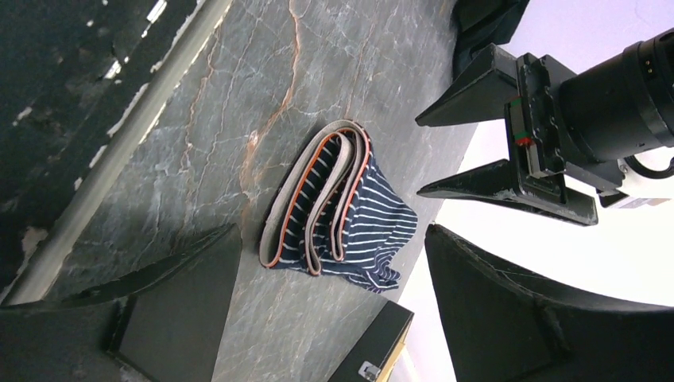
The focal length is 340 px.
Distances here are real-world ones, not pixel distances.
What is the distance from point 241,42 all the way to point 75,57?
0.052m

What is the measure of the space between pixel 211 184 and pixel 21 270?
6.0 cm

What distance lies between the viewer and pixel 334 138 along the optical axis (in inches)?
7.37

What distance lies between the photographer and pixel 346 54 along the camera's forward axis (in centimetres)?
18.1

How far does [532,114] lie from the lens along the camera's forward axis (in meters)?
0.195

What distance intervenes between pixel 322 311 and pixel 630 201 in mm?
253

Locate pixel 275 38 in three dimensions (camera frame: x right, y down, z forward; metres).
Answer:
(-0.023, -0.059, 0.132)

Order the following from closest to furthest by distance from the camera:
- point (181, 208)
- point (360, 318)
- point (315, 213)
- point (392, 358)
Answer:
point (181, 208) < point (315, 213) < point (360, 318) < point (392, 358)

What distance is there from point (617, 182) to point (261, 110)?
0.223 m

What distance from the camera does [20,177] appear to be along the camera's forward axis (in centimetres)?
7.7

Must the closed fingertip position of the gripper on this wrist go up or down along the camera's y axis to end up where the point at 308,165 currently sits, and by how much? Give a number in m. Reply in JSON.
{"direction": "up", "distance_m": 0.030}

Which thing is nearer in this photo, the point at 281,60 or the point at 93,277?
the point at 93,277

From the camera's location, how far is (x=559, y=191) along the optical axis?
21.2cm

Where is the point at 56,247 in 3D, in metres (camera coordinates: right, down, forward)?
(-0.074, 0.015, 0.090)

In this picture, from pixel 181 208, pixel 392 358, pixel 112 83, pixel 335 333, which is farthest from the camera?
pixel 392 358

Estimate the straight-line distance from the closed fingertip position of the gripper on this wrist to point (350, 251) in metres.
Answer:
0.098

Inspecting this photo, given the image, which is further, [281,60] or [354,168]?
[354,168]

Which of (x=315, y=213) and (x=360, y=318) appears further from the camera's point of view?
(x=360, y=318)

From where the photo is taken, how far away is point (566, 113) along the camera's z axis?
200mm

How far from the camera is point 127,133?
0.096 metres

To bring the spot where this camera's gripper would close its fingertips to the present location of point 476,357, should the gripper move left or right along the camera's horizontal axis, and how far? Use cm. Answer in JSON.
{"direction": "right", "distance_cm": 4.1}

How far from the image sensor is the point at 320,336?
33.0 cm

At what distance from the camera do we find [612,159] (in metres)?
0.202

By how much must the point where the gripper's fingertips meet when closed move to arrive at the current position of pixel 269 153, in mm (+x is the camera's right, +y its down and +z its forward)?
(-28, -34, 5)

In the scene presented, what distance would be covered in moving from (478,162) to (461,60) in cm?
46.0

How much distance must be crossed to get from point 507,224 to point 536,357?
73.6cm

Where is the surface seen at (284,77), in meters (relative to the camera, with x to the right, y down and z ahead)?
(-0.021, -0.048, 0.144)
